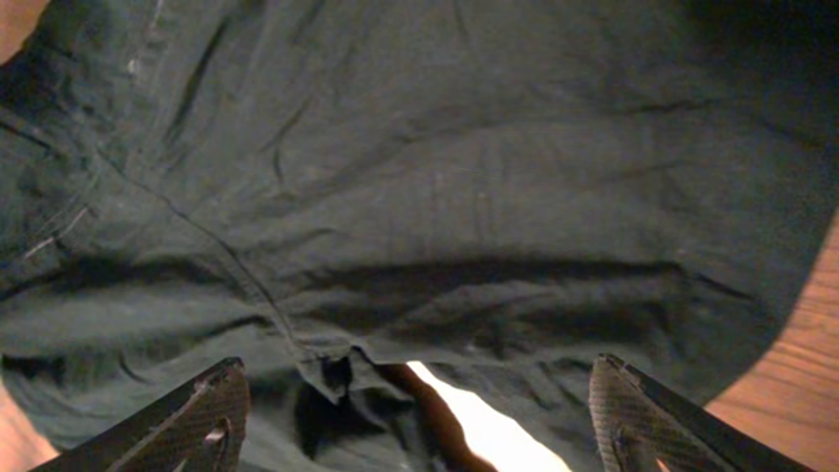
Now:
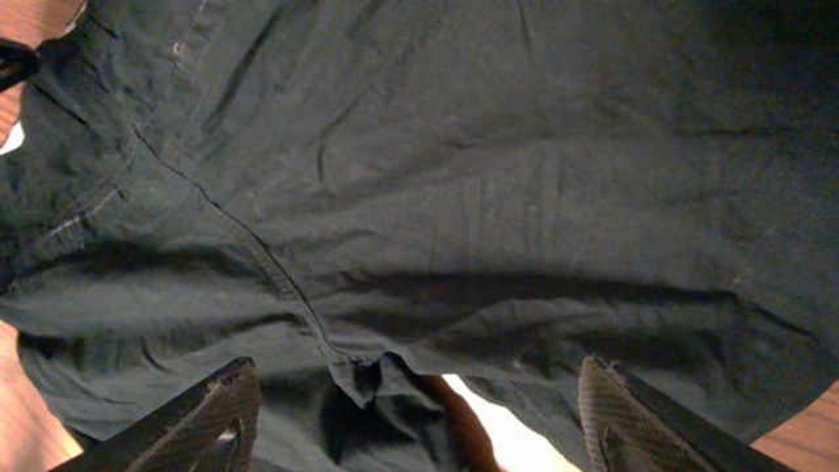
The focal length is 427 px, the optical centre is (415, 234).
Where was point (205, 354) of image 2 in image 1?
[181, 362]
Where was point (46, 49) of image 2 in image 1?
[6, 74]
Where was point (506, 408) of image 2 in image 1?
[473, 393]
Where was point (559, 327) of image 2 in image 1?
[512, 309]
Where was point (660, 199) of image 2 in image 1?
[599, 178]
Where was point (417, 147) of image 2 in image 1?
[367, 144]
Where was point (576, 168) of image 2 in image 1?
[518, 153]
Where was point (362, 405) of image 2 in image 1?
[335, 401]
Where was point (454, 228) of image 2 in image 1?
[408, 221]
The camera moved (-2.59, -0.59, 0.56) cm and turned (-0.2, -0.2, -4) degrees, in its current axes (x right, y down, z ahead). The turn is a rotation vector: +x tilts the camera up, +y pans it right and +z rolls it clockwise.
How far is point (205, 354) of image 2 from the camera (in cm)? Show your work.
In image 1: (181, 362)
Lens distortion: small
With the camera's turn undone = (181, 362) rotated by (0.2, 0.2, 4) degrees = (175, 344)
Disparity in x = 175 - 205 = -30 px
Pixels from centre = 175 - 415 = -240 px
Depth = (focal length * move right - pixels from centre * move ahead) / disparity = (427 * (-2.59) - (-240) * 0.56) / (-30) = (-1105.93 - (-134.4)) / (-30) = -971.53 / (-30) = 32.4 cm
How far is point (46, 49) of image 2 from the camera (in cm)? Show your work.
In image 1: (6, 74)
Lens distortion: small
With the camera's turn undone = (6, 74) rotated by (0.2, 0.2, 4) degrees = (20, 45)
Disparity in x = 20 - 46 = -26 px
Pixels from centre = 20 - 415 = -395 px
Depth = (focal length * move right - pixels from centre * move ahead) / disparity = (427 * (-2.59) - (-395) * 0.56) / (-26) = (-1105.93 - (-221.2)) / (-26) = -884.73 / (-26) = 34.0 cm
